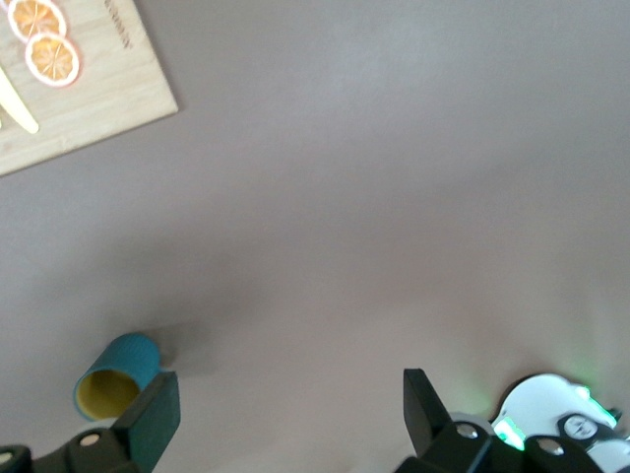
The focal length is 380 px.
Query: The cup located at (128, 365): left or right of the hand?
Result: Left.
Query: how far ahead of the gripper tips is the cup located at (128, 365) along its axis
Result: 29.6 centimeters.
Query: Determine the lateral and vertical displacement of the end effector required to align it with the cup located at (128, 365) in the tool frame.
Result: Left: 22.2 centimeters and down: 13.3 centimeters.
